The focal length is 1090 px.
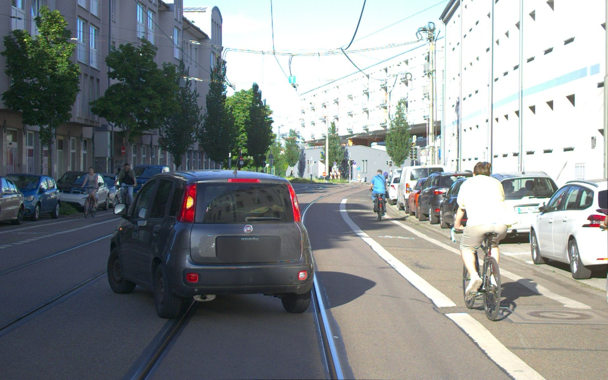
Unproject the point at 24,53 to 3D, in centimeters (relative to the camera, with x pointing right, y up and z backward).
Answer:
(-1029, 489, -4018)

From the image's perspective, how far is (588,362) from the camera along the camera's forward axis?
30.1 feet

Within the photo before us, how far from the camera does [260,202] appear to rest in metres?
11.7

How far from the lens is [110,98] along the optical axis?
176ft

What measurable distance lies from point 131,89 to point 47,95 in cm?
1578

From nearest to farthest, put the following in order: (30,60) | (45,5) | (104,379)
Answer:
(104,379), (30,60), (45,5)

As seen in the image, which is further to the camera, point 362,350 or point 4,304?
point 4,304

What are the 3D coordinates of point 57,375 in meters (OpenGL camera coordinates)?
(-1.83, -1.41, -8.12)

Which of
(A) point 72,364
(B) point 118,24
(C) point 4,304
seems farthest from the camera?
(B) point 118,24

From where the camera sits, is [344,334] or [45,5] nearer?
[344,334]

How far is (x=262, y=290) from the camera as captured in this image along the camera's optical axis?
10668 mm

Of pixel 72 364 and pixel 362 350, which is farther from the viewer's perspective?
pixel 362 350

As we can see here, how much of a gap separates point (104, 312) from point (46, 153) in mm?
39229

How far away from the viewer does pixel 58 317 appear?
11.2 meters

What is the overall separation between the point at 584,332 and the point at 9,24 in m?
34.0

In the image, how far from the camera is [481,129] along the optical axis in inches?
2077

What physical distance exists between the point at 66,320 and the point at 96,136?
49994 millimetres

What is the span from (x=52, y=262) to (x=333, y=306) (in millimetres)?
6901

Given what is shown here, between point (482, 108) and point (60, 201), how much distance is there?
23079 mm

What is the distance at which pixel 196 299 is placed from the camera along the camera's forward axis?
414 inches

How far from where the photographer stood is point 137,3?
65027 mm

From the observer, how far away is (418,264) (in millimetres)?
18569

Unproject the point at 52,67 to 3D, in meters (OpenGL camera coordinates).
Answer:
(-9.06, 4.27, -39.44)
